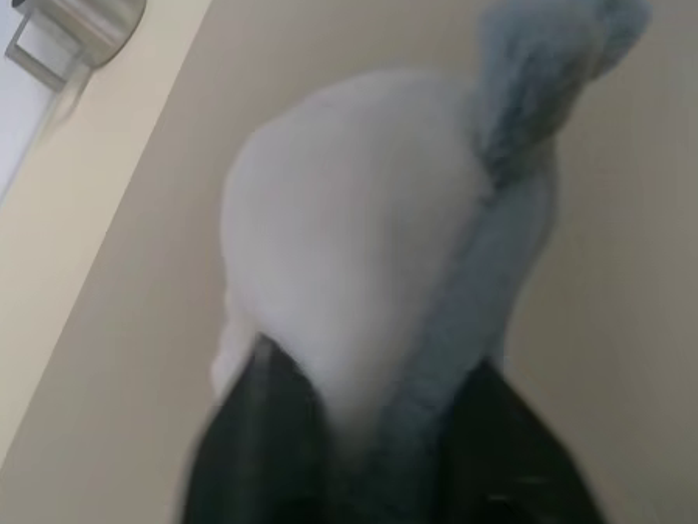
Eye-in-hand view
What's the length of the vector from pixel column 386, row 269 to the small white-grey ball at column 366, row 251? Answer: 0.3 centimetres.
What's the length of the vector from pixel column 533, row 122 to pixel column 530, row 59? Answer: 0.7 centimetres.
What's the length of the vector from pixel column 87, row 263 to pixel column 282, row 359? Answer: 33.6 centimetres.
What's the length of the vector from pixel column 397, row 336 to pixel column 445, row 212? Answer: 1.6 centimetres.
